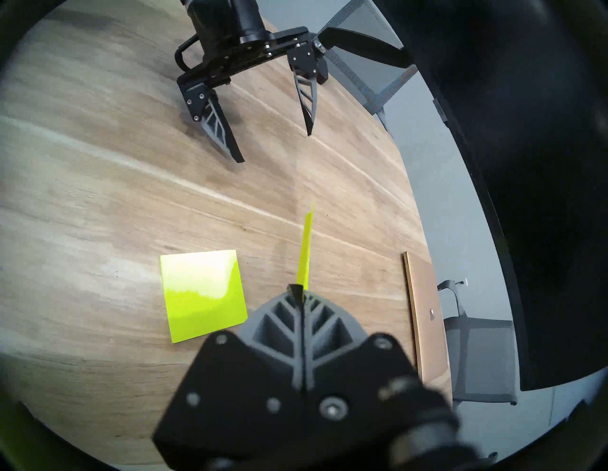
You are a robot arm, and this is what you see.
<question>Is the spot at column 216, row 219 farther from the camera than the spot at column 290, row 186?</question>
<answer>nope</answer>
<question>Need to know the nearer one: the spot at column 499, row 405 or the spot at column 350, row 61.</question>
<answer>the spot at column 350, row 61</answer>
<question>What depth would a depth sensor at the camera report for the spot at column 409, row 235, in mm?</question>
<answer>632 mm</answer>
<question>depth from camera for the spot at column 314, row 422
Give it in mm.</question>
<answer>44 mm</answer>
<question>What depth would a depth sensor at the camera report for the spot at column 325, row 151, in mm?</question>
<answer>454 mm</answer>
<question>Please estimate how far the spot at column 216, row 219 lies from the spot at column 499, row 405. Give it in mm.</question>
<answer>2573 mm</answer>
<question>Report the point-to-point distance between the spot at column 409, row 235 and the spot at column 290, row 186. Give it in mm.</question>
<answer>437 mm</answer>
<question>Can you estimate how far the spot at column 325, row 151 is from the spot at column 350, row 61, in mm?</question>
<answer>797 mm</answer>
